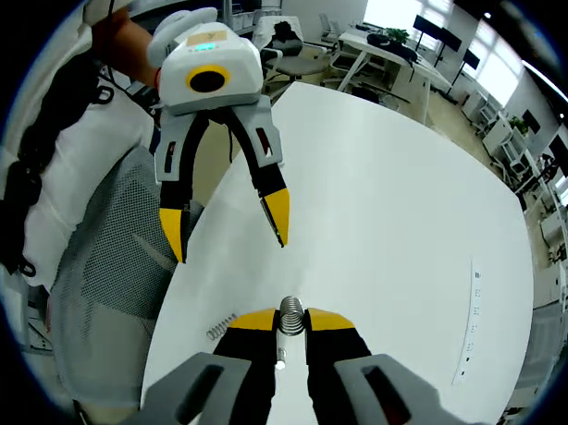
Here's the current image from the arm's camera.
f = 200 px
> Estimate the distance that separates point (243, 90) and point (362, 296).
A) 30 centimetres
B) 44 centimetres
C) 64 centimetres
A
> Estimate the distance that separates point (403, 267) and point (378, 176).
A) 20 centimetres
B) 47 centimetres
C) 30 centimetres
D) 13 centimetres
A
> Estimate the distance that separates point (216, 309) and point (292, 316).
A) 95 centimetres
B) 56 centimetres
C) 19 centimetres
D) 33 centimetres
C
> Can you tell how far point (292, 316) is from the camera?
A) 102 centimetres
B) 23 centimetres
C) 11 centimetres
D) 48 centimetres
C
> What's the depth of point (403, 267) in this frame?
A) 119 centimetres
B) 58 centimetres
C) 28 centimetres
C
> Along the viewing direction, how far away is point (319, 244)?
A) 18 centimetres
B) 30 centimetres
B
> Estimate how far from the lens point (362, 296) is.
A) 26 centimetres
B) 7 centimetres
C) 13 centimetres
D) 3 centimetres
A
